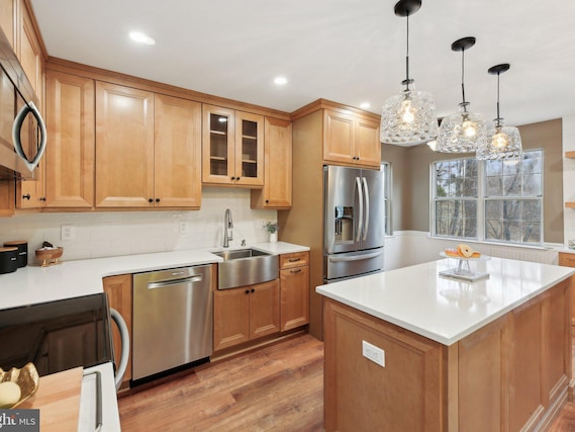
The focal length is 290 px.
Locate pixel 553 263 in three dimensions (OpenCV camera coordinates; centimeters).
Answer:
(314, 56, 335)

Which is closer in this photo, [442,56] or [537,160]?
[442,56]

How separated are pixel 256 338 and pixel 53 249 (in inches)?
72.7

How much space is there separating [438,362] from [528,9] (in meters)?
1.93

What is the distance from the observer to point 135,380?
7.49 ft

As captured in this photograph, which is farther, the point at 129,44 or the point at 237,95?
the point at 237,95

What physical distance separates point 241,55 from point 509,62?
2.02m

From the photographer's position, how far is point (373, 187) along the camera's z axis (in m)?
3.29

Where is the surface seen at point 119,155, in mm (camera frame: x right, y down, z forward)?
(-1404, -508, 2457)

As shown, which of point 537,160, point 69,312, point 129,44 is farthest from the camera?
point 537,160

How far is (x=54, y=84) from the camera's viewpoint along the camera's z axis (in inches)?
86.3

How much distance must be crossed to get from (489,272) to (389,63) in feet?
5.55

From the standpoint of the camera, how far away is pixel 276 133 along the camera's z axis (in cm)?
331

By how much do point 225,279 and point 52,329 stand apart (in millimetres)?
1502

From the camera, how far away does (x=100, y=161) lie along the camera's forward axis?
238 centimetres

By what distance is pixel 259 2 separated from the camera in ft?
5.22

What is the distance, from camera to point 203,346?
2.51 metres

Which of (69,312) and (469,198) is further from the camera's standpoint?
(469,198)

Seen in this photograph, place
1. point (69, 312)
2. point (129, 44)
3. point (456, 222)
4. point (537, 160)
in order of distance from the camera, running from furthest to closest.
point (456, 222) > point (537, 160) > point (129, 44) > point (69, 312)

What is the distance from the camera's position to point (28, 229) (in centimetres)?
235

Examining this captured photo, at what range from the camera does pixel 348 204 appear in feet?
10.2

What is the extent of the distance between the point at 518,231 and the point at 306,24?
3.81 meters

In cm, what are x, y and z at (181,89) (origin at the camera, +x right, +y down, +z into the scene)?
(-98, -117, 270)
